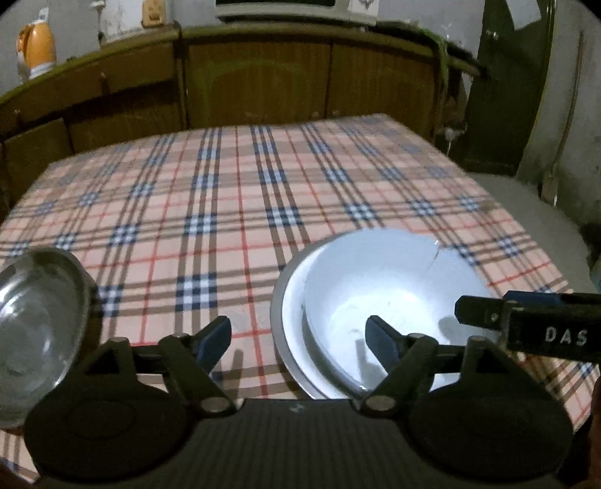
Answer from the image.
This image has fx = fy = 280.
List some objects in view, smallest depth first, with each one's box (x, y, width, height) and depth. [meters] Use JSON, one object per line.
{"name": "white bowl", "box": [304, 229, 195, 166], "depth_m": 0.198}
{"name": "wooden cabinet", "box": [186, 38, 144, 90], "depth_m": 0.628}
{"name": "wooden cabinet", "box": [327, 44, 110, 95], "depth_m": 0.657}

